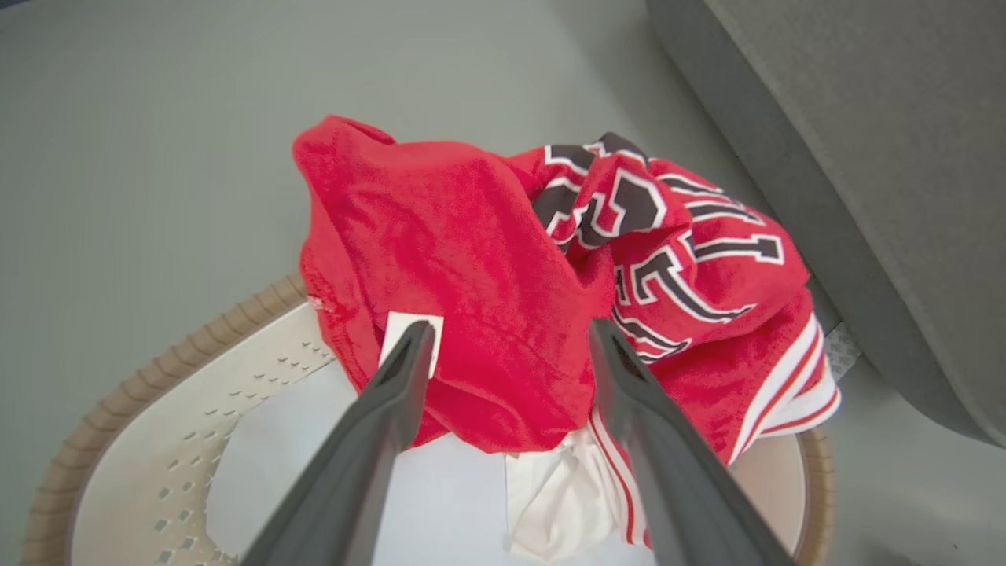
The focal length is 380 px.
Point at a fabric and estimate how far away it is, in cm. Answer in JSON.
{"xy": [539, 240], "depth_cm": 13.4}
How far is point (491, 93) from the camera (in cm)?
37.6
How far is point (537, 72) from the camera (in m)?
0.394
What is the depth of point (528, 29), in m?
0.403
